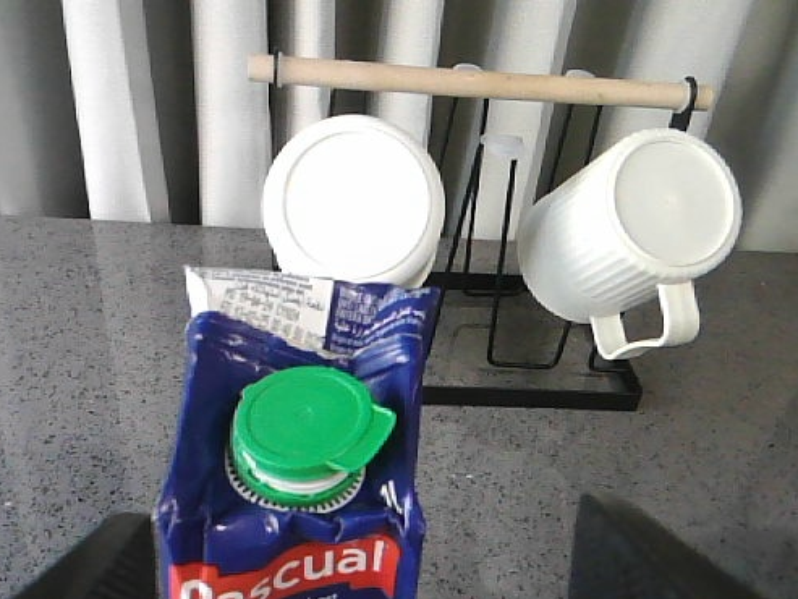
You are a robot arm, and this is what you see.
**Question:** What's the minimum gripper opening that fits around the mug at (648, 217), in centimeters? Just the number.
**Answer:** 11.0

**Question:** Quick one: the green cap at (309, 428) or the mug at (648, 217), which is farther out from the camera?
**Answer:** mug

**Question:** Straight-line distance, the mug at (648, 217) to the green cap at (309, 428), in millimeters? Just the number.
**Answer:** 260

